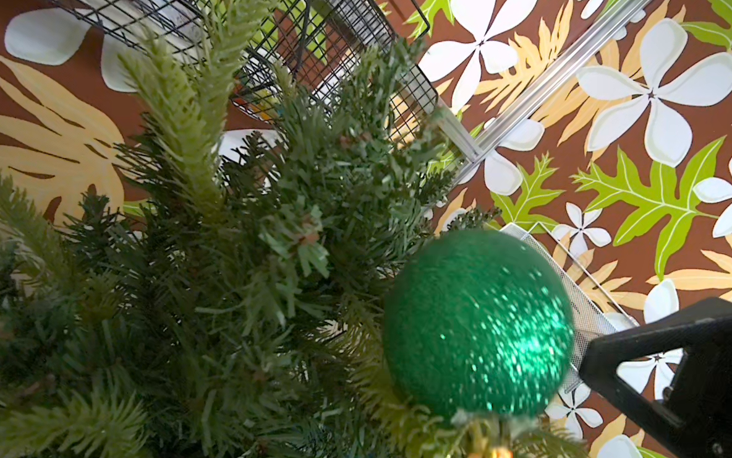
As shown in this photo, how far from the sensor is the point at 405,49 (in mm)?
161

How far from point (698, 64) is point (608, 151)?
0.666 feet

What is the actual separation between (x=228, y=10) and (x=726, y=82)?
0.830 m

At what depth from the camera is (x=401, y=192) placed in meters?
0.131

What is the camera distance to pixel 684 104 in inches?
26.11

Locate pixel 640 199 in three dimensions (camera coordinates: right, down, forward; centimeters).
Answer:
(49.5, -5.1, 67.5)

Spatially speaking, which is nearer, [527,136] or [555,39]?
[555,39]

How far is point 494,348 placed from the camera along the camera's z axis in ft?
0.308

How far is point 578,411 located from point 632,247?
295 millimetres

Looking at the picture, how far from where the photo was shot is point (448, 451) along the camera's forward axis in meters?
0.090

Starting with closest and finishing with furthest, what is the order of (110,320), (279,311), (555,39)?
1. (279,311)
2. (110,320)
3. (555,39)

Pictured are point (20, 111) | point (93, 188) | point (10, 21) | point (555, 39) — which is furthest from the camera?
point (555, 39)

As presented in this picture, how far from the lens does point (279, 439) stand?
19.4 centimetres

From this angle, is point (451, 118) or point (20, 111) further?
point (451, 118)

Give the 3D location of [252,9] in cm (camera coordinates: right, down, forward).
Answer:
(-3.8, -7.3, 16.8)

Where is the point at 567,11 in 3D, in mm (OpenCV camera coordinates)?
(349, -350, 691)

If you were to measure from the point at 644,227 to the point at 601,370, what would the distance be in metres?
0.671

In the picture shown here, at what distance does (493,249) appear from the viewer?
107mm

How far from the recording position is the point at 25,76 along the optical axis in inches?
16.90

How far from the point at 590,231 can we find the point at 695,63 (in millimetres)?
332

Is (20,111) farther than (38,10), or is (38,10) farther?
(20,111)

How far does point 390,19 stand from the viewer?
1.764ft

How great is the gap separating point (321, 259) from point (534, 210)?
75.1 centimetres
